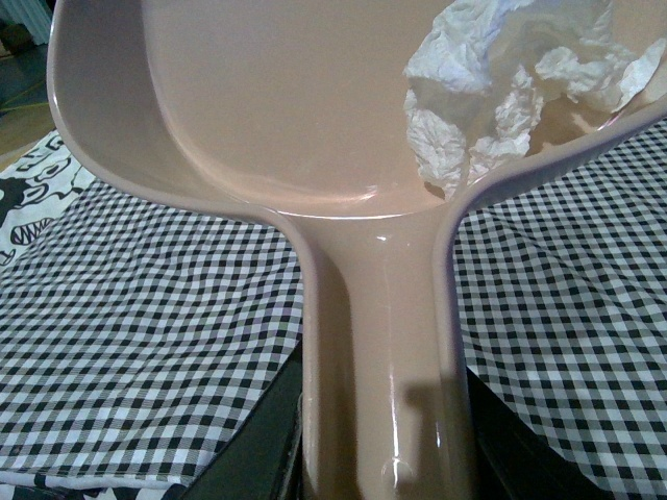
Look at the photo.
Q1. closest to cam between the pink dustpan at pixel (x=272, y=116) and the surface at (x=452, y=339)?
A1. surface at (x=452, y=339)

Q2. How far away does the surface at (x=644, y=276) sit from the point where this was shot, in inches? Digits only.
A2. 19.8

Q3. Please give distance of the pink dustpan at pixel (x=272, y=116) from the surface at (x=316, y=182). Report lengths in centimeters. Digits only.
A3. 3.6

